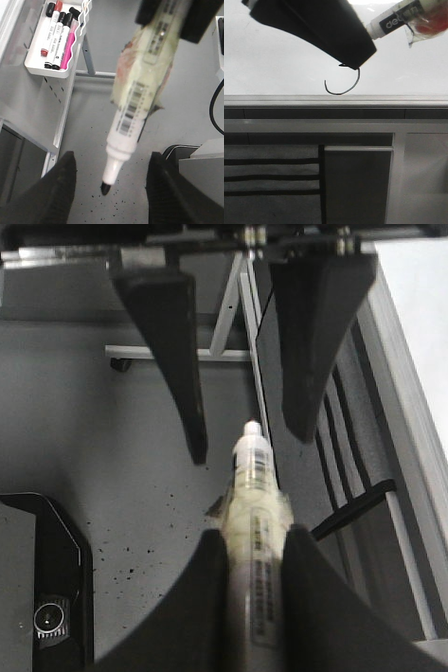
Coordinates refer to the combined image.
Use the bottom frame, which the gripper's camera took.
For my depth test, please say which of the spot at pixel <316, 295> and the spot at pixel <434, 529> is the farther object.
The spot at pixel <434, 529>
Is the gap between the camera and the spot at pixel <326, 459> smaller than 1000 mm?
Yes
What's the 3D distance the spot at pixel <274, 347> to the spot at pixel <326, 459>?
250 mm
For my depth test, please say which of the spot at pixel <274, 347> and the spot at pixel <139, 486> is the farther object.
The spot at pixel <139, 486>
